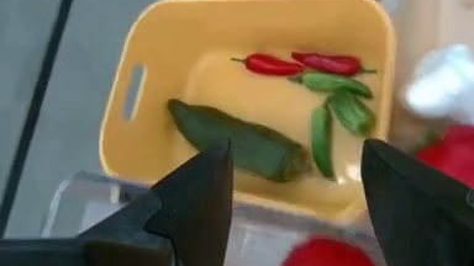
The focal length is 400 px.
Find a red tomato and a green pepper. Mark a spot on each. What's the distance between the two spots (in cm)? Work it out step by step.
Red tomato: pixel (469, 154), depth ≈ 22.1 cm
Green pepper: pixel (324, 81), depth ≈ 31.8 cm
Difference in the image plane ≈ 7.8 cm
Depth difference = 31.8 - 22.1 = 9.7 cm
Distance = √(difference in the image plane² + depth difference²) = √(7.8² + 9.7²) = 12.4 cm
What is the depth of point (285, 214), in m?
0.31
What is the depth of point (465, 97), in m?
0.25
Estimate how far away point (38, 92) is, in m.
1.70
